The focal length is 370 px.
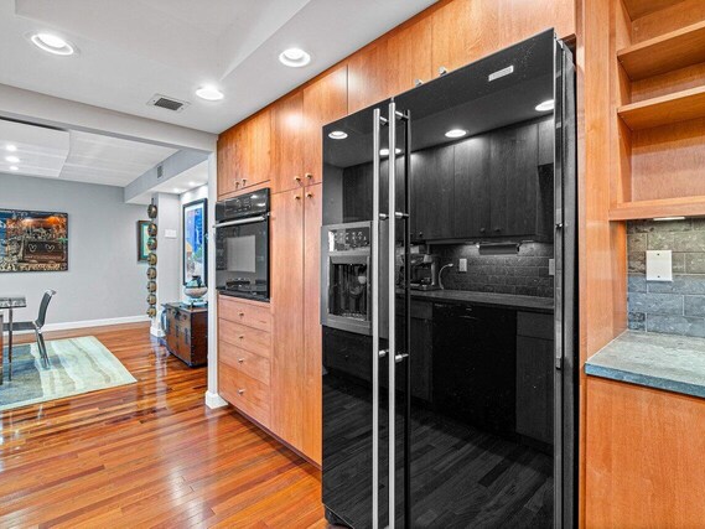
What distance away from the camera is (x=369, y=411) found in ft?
4.61

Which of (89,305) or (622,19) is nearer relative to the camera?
(622,19)

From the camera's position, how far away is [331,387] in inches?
64.8

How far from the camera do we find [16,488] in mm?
1970

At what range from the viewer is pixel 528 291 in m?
1.04

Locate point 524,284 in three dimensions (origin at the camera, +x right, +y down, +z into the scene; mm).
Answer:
(473, 55, 1051)

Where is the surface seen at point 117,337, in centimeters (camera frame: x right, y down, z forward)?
(-365, 113, 559)

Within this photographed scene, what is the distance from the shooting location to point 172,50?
1982 mm

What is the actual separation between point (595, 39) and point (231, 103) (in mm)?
2070

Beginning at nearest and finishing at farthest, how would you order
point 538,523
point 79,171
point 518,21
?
1. point 538,523
2. point 518,21
3. point 79,171

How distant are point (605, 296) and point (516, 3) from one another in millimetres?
1042

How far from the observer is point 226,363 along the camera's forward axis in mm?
3042

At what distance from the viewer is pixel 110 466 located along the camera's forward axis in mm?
2206

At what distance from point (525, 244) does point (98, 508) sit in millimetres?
2324

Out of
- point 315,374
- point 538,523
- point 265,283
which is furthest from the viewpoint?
point 265,283

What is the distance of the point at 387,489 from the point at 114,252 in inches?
278

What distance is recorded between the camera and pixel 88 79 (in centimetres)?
211

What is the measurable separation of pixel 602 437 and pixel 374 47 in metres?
1.79

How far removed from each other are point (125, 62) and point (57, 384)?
3280 millimetres

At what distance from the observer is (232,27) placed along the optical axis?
200 cm

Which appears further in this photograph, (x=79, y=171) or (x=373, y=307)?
(x=79, y=171)

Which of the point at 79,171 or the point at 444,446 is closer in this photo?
the point at 444,446

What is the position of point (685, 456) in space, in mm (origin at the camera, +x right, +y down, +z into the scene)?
(820, 474, 957)
